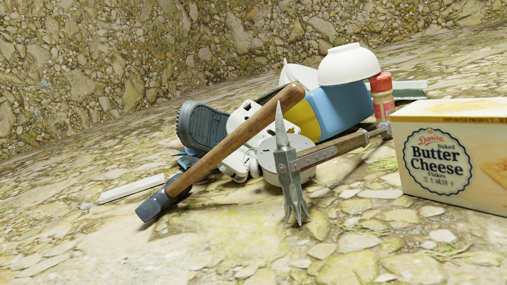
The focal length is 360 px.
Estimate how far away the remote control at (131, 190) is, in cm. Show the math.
Opposite edges: (98, 199), (164, 177)
True size parallel to the image plane ≈ 14.8 cm
Size in pixels = √((164 - 98)² + (199 - 177)²) = 70 px
Distance = focal length · true size / size in pixels = 360 · 14.8 / 70 = 76.1 cm
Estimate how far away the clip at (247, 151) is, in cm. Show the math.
Opposite edges: (291, 122), (236, 182)
True size parallel to the image plane ≈ 14.9 cm
Size in pixels = √((291 - 236)² + (182 - 122)²) = 81 px
Distance = focal length · true size / size in pixels = 360 · 14.9 / 81 = 66.2 cm
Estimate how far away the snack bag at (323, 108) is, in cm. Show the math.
Opposite edges: (284, 118), (363, 80)
True size parallel to the image plane ≈ 19.2 cm
Size in pixels = √((363 - 284)² + (118 - 80)²) = 88 px
Distance = focal length · true size / size in pixels = 360 · 19.2 / 88 = 78.5 cm
